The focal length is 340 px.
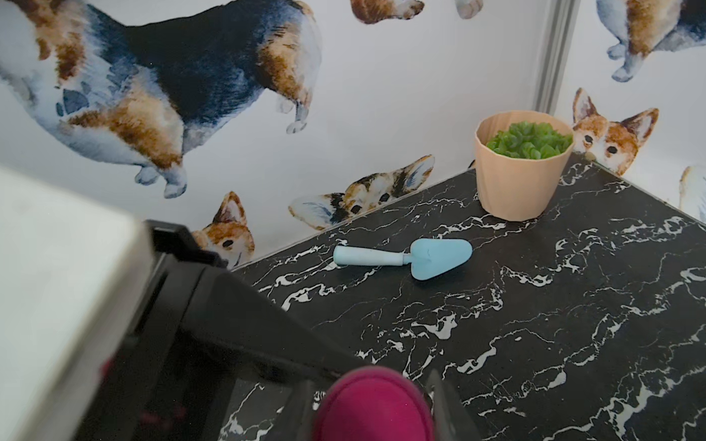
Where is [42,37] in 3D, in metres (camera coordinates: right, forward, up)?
(-0.307, 0.354, 0.171)

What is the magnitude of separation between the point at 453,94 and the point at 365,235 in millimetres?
274

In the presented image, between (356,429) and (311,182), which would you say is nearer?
(356,429)

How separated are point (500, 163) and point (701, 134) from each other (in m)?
0.309

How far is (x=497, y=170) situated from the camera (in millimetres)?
452

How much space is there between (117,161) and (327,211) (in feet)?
0.999

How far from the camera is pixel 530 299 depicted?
1.373 ft

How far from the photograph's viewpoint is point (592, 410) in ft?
1.073

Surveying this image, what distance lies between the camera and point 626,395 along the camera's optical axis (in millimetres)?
329

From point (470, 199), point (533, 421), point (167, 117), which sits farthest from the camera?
point (470, 199)

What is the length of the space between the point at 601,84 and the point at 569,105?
0.068 m

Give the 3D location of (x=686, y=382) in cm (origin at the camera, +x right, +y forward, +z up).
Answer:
(34.2, 32.7, -15.4)

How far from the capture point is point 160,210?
19.62 inches

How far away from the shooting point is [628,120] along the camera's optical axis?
1.730 ft

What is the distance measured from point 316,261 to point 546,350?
31.9 cm

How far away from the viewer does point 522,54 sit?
1.871 ft

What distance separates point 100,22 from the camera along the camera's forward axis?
1.186 feet

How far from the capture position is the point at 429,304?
439 mm

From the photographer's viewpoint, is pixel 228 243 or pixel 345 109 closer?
pixel 345 109

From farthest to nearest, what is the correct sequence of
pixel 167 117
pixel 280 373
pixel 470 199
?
pixel 470 199 → pixel 167 117 → pixel 280 373

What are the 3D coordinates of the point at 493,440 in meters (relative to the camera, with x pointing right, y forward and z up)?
(0.138, 0.328, -0.199)

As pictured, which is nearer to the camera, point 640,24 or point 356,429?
point 356,429

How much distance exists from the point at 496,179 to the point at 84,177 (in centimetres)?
53.1
